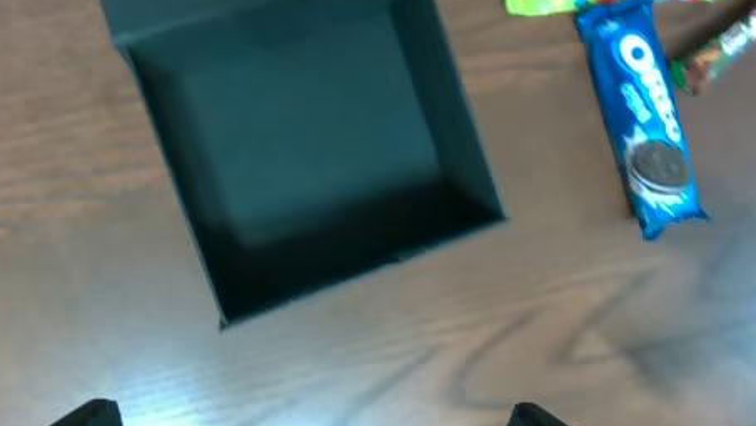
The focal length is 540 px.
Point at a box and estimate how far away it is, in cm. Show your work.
Location: (281, 37)
Endpoints: (156, 130), (445, 39)
Size in pixels = √((445 − 156)² + (130 − 39)²) = 303 px
Physical size ≈ 21.1 cm
Depth = focal length × physical size ÷ size in pixels = 540 × 21.1 ÷ 303 = 37.6 cm
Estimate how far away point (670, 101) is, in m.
0.411
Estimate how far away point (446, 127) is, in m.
0.392
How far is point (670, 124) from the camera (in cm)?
40.9
